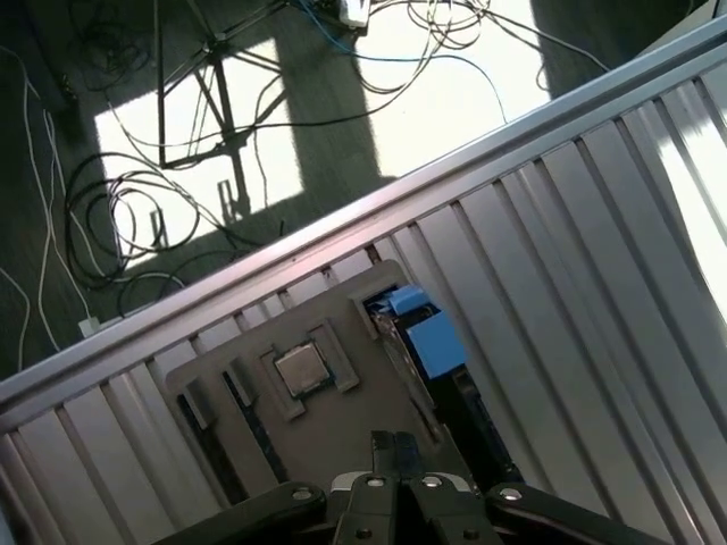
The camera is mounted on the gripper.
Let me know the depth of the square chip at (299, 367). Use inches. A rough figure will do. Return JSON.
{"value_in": 14}
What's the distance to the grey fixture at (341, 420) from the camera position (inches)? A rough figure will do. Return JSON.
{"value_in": 14}
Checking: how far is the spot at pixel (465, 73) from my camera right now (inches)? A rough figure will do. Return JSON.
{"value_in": 48}
